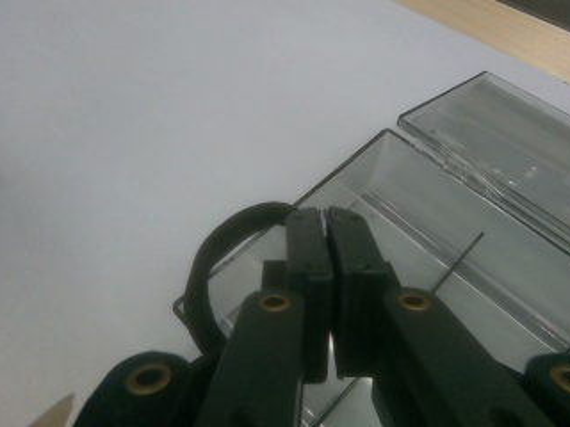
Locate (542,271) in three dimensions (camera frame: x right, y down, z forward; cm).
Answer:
(11.0, 2.5, 16.4)

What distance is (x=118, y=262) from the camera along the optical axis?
197 mm

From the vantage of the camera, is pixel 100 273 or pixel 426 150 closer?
pixel 426 150

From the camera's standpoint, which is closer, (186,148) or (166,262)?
(166,262)

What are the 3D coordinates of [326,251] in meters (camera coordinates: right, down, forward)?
(0.009, 0.008, 0.081)

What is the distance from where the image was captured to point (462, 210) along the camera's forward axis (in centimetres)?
17.7

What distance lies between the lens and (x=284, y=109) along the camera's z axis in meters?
0.251

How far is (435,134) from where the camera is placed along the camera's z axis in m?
0.183

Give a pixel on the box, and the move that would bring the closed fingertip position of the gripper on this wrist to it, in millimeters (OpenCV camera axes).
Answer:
(481, 294), offset (83, 32, 69)

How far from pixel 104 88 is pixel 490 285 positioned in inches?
10.39

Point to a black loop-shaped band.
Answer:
(202, 267)

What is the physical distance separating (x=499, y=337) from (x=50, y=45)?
34.5 cm

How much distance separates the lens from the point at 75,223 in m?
0.210

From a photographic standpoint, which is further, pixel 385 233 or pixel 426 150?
pixel 385 233

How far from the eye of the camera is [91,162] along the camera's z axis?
0.231 m

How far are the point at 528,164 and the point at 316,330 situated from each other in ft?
0.670

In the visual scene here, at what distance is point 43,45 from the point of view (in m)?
0.287

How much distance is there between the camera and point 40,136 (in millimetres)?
243

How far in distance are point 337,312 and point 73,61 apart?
289mm
